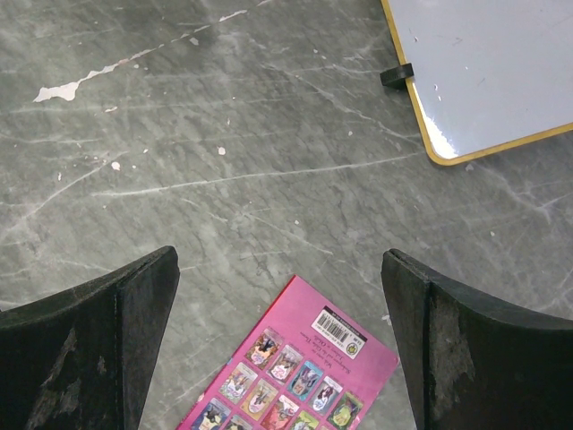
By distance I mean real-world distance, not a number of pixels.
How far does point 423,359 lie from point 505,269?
0.34 meters

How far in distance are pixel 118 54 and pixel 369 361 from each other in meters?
0.37

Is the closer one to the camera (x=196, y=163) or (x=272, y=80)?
(x=196, y=163)

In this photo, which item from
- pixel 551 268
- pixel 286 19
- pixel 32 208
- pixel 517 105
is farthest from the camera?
pixel 551 268

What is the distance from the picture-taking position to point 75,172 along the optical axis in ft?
1.00

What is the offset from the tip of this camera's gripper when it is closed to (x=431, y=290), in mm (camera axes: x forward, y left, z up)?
(-49, -43, -6)

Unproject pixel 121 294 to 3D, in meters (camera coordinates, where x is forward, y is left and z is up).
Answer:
(0.095, 0.047, -0.022)

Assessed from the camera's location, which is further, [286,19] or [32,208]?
[286,19]

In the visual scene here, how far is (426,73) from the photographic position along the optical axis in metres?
0.35

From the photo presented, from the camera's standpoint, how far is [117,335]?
3.70 inches

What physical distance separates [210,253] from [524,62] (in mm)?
333

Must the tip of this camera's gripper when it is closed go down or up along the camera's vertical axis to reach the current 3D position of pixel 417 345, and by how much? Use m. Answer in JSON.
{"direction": "down", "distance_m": 0.025}

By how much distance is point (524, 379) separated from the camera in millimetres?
62

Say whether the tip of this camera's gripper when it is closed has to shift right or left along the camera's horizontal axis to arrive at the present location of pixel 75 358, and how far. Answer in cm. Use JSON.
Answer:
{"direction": "left", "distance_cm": 4.4}

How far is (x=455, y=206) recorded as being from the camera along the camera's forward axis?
37.5 cm

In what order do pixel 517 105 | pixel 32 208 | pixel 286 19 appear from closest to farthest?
pixel 32 208 < pixel 517 105 < pixel 286 19

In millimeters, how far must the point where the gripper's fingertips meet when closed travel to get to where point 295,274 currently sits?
188

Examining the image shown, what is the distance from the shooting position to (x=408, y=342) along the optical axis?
118 millimetres

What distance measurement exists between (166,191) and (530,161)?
39.8cm

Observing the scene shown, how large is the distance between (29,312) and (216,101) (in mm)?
291

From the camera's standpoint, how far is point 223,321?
31.5 centimetres

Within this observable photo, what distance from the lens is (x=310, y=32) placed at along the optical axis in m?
0.36

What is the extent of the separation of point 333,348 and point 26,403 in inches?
11.39

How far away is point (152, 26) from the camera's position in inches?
13.10

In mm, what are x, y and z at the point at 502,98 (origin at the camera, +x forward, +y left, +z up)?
(324, -194, 105)

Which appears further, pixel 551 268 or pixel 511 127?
pixel 551 268

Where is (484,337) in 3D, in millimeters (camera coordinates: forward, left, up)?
(74, -41, -26)
